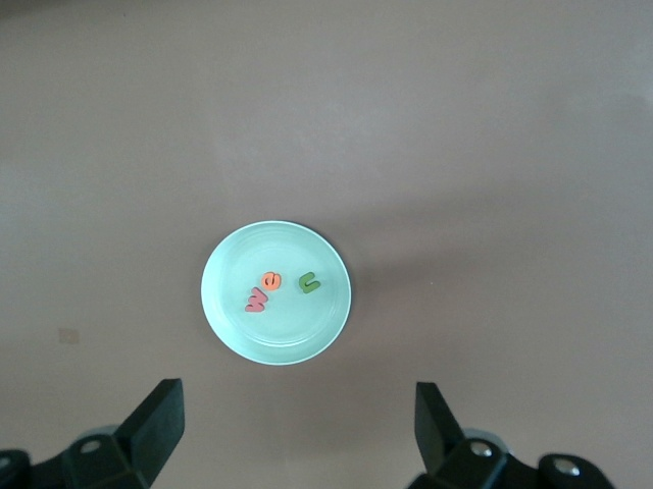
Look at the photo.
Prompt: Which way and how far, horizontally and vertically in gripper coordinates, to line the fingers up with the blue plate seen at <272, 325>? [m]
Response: 0.064 to the left, 0.095 down

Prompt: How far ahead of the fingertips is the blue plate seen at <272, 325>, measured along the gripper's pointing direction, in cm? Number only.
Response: 37.8

